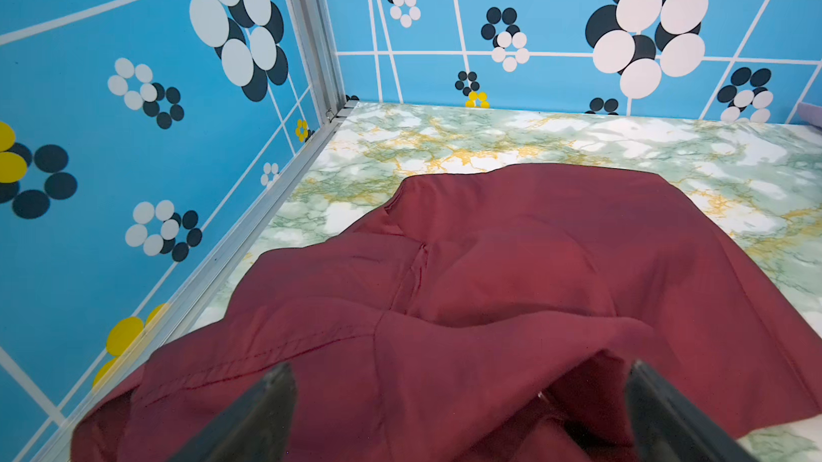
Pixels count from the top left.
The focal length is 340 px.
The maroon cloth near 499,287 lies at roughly 0.19 metres from the camera.
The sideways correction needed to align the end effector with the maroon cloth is 0.03 metres right.
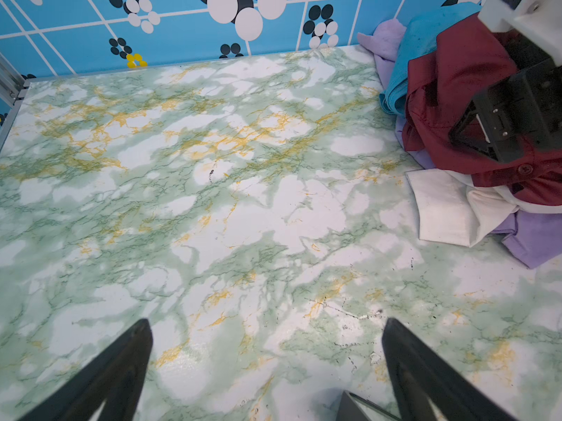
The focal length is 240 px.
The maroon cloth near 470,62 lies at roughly 0.29 metres from the camera.
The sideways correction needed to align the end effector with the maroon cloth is 0.26 metres right.
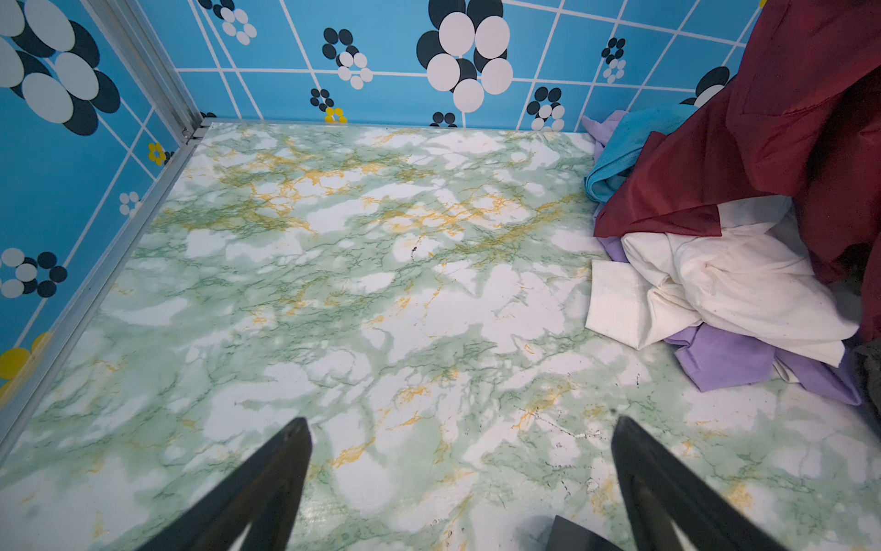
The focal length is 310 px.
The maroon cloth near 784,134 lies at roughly 0.23 metres from the camera.
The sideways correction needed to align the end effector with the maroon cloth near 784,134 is 0.25 metres right.
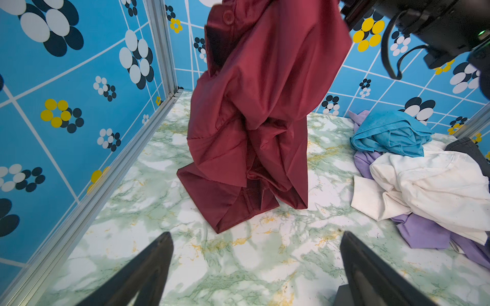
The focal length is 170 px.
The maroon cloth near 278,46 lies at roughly 0.15 metres from the camera.
